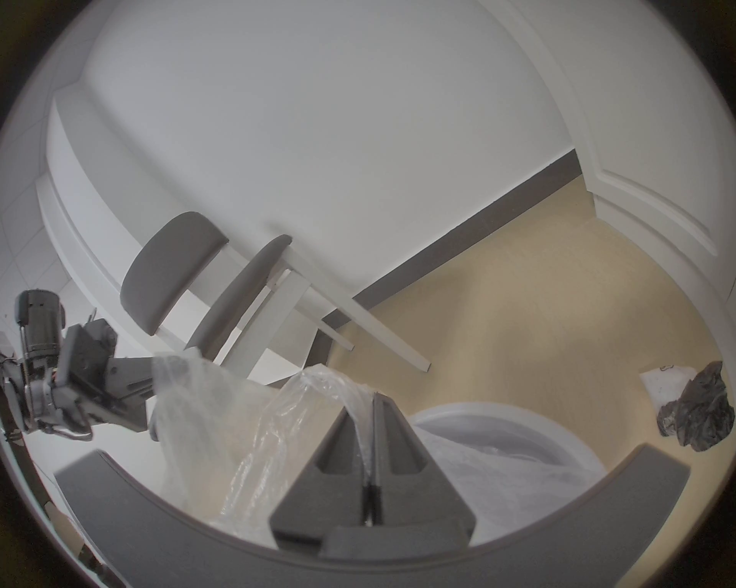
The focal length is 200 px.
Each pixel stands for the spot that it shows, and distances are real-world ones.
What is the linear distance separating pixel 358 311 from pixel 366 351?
36.8 cm

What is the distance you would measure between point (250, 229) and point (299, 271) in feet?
1.818

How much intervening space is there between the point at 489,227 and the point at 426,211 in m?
0.223

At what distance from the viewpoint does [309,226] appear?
0.655 metres

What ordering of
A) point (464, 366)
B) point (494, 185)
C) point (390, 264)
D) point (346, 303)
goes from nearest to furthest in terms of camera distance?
point (346, 303), point (464, 366), point (494, 185), point (390, 264)

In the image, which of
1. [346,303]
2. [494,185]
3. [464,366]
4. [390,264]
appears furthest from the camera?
[390,264]

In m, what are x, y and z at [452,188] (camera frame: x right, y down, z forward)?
(0.254, -0.314, 0.519)

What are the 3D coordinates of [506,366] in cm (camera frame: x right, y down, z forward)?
(27.1, 14.0, 32.6)

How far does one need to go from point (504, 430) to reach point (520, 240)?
1.819ft

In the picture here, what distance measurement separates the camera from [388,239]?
0.656m

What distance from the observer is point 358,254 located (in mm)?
707

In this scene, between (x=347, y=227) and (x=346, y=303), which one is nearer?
(x=346, y=303)

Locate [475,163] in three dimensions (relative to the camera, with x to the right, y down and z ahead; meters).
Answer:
(0.308, -0.375, 0.458)

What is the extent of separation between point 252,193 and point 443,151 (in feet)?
2.066

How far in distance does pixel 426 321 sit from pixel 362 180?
0.463 metres

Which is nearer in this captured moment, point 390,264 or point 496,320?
point 496,320

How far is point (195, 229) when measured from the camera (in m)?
0.469

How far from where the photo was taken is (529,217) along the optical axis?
0.487 meters

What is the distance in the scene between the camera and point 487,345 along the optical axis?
1.268ft

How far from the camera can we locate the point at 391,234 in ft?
2.106

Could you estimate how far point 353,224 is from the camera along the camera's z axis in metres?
0.636

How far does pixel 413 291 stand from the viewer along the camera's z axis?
718 mm
